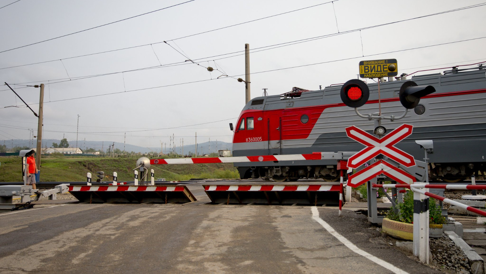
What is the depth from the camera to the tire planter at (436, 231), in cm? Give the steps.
Opposite edges: (436, 224), (436, 238)
Real size across the line of sight ≈ 20.7 cm
Apparent size = 238 - 224 = 14 px
Focal length ≈ 350 px
Depth = focal length · real size / apparent size = 350 · 20.7 / 14 = 517.5 cm
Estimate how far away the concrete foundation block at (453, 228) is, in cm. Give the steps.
Opposite edges: (443, 224), (463, 231)
Real size across the line of sight ≈ 36.3 cm
Apparent size = √((463 - 443)² + (231 - 224)²) = 21 px
Depth = focal length · real size / apparent size = 350 · 36.3 / 21 = 605.0 cm
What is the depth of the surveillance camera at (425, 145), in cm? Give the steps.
Opposite edges: (415, 142), (433, 142)
Real size across the line of sight ≈ 37.6 cm
Apparent size = 433 - 415 = 18 px
Depth = focal length · real size / apparent size = 350 · 37.6 / 18 = 731.1 cm
